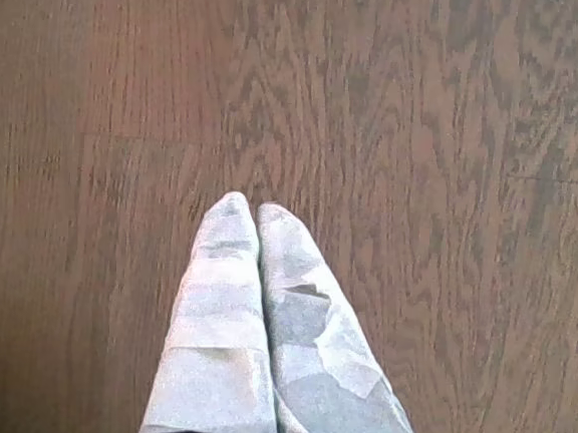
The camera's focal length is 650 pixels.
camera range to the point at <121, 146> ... 56 centimeters
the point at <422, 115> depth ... 60 centimeters
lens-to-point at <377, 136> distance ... 60 centimeters
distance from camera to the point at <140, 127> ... 57 centimeters
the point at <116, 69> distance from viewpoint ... 56 centimeters
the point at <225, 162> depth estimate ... 58 centimeters
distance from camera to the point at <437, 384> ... 61 centimeters
